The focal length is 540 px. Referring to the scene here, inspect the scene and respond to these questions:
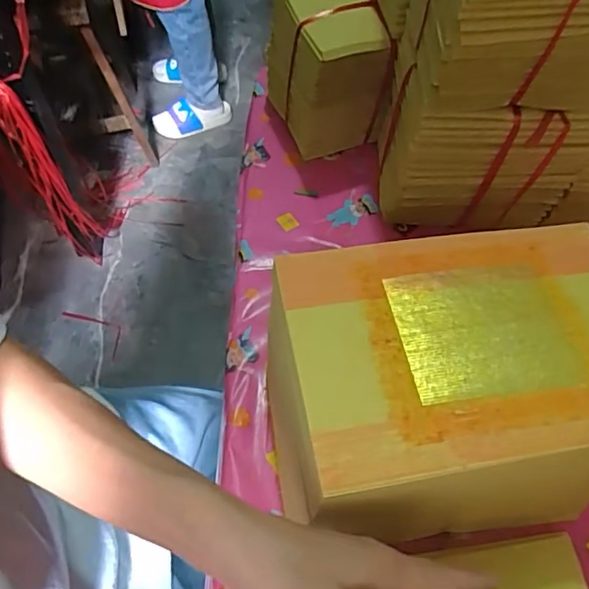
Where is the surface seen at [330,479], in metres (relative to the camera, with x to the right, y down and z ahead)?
(0.019, 0.099, 0.290)

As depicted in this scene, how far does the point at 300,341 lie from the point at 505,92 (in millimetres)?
258

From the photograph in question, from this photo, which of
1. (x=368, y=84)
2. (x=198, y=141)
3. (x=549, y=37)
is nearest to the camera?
(x=549, y=37)

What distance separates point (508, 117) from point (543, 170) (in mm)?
74

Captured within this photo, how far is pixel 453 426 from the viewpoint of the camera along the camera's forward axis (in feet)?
1.011

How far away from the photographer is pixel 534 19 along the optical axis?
0.365m

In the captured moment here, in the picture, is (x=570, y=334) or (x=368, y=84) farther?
(x=368, y=84)

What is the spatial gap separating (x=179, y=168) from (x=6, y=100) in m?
0.638

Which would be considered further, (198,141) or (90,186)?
(198,141)

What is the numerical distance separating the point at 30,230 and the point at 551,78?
54.56 inches

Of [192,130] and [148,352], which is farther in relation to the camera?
[192,130]

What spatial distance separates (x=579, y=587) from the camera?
1.257 ft

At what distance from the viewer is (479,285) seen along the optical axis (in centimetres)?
35.9

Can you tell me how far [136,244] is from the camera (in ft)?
4.793

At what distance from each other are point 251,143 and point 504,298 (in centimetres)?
37.2

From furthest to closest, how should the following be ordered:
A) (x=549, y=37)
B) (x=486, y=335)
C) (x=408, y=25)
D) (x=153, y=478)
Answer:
(x=408, y=25) → (x=549, y=37) → (x=486, y=335) → (x=153, y=478)

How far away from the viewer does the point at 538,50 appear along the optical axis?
0.385 m

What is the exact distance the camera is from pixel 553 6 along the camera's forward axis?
1.171ft

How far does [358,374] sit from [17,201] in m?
1.361

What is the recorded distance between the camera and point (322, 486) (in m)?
0.290

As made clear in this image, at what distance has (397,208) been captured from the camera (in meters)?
0.539

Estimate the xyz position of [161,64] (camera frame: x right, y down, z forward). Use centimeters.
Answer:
(-43.4, -74.8, 177.6)

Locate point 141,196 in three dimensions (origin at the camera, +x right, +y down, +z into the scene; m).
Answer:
(-0.432, -0.278, 1.536)
